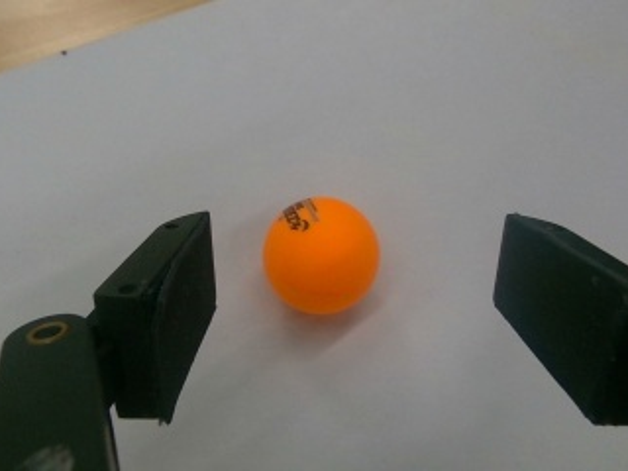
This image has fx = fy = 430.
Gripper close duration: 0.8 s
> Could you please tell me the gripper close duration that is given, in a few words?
0.8 s
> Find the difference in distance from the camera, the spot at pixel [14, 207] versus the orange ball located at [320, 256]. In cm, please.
by 3.5 centimetres
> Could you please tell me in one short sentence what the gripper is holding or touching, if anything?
The gripper isn't holding or touching anything.
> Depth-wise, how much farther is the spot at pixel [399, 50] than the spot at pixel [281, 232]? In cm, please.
My estimate is 10.8 centimetres.
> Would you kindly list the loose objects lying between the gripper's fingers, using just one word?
Ball
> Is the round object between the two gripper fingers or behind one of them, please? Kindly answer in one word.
Between
